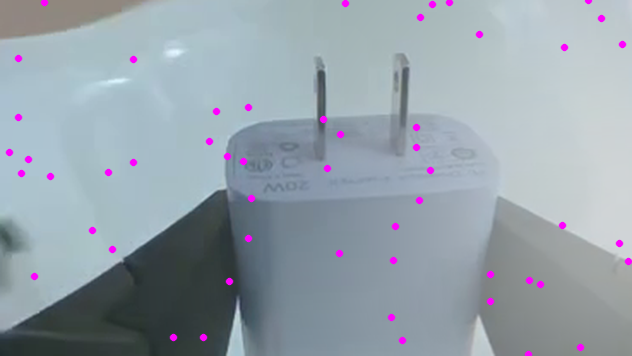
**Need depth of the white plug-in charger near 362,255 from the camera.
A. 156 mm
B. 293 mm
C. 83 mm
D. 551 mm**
C

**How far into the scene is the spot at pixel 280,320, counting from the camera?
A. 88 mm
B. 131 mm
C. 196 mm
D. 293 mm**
A

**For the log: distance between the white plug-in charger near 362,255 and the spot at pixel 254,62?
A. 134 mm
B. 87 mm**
A

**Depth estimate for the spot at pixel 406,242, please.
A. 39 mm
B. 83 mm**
B

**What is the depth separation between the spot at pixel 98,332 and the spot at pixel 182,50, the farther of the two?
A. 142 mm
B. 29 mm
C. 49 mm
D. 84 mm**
A

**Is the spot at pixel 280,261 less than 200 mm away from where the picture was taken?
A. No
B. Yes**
B

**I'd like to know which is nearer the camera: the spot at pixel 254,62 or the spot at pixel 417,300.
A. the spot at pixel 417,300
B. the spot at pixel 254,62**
A

